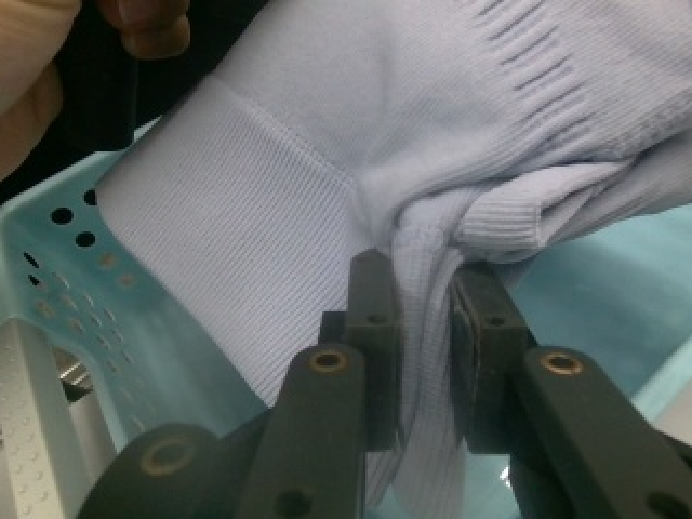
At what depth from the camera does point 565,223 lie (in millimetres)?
87

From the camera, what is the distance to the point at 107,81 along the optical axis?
0.148 meters

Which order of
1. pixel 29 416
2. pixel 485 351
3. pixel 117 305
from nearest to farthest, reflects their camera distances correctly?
pixel 485 351 → pixel 29 416 → pixel 117 305

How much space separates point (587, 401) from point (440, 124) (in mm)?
57

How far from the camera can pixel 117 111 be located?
0.156 metres

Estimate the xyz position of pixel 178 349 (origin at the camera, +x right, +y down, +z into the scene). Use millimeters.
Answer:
(-78, 42, 226)

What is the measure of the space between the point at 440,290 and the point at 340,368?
0.029 metres

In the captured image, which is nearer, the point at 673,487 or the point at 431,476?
the point at 673,487

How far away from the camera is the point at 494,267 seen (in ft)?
0.308

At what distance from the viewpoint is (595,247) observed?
0.704ft

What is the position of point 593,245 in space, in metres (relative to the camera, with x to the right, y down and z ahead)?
(0.117, -0.007, 0.216)

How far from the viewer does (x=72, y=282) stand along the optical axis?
0.205 meters

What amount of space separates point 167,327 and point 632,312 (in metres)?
0.214

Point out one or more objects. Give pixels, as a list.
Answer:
- garment [370, 139]

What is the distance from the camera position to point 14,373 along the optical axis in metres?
0.140

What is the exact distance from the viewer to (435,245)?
0.292 ft

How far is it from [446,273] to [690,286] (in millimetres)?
166

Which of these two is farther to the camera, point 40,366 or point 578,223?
point 40,366
